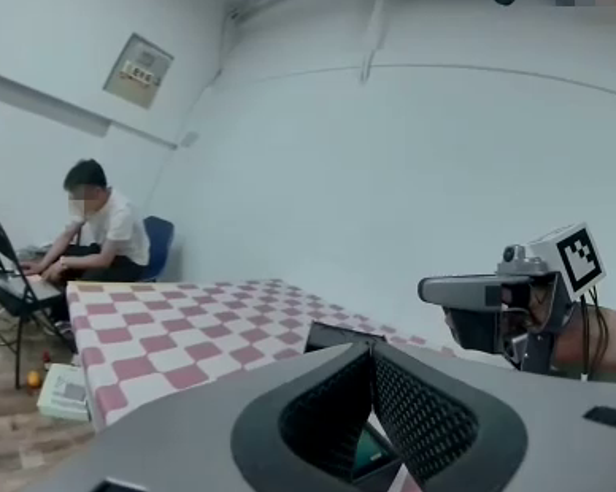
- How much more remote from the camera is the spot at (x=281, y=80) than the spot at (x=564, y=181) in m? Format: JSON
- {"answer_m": 0.99}
